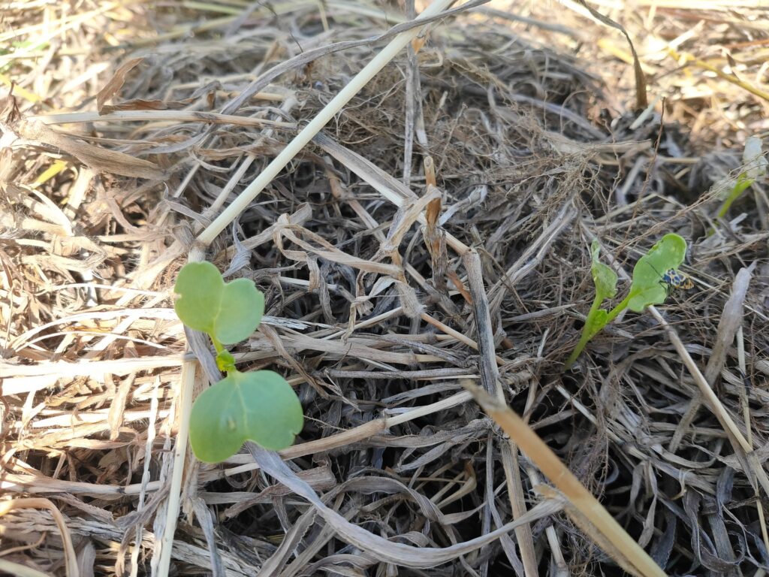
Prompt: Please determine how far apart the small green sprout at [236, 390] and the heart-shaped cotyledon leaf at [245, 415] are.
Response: approximately 0.6 cm

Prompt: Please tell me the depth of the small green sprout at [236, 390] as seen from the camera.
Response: approximately 13.7 cm

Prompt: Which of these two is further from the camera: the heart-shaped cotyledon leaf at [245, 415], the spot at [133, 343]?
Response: the spot at [133, 343]

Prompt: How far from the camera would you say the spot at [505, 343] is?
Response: approximately 17.2 cm

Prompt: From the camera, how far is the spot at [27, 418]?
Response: approximately 16.3 cm

